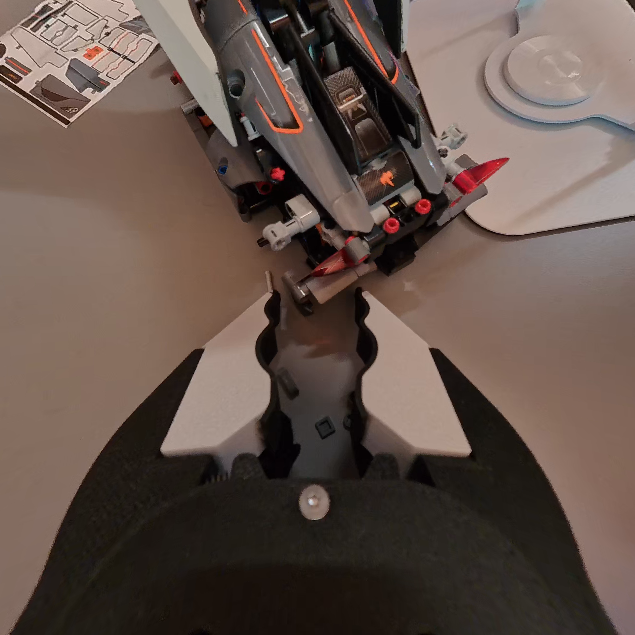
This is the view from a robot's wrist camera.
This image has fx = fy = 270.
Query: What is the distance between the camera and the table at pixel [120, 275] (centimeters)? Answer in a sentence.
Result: The table at pixel [120, 275] lies at roughly 17.4 centimeters from the camera.
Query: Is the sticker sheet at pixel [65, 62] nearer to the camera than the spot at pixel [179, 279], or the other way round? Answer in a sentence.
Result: Of the spot at pixel [179, 279] and the sticker sheet at pixel [65, 62], nearest the camera position is the spot at pixel [179, 279].
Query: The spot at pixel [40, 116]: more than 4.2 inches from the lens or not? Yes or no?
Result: yes
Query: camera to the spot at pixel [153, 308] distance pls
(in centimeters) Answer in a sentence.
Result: The spot at pixel [153, 308] appears at a camera distance of 16.6 centimeters.
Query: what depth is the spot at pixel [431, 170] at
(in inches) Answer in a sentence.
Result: The spot at pixel [431, 170] appears at a camera distance of 4.2 inches.
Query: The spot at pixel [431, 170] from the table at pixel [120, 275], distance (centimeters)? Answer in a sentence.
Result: The straight-line distance between the spot at pixel [431, 170] and the table at pixel [120, 275] is 18.9 centimeters.
